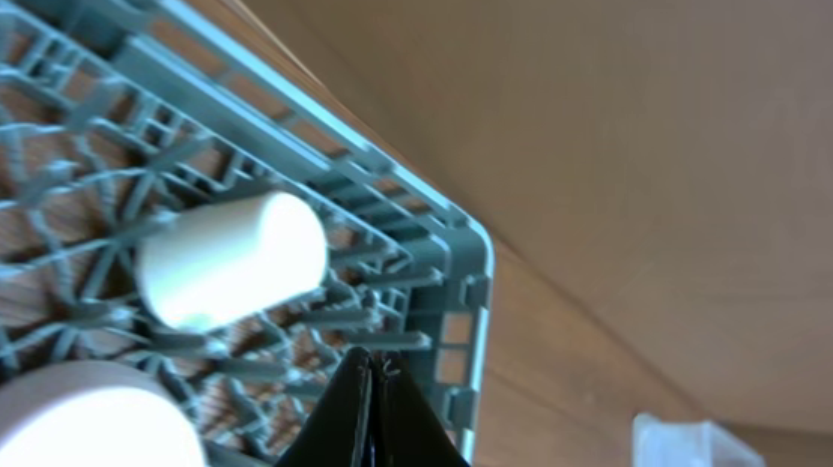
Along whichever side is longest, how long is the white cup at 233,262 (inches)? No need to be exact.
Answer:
4
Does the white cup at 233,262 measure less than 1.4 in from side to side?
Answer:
Nope.
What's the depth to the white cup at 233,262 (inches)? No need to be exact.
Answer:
10
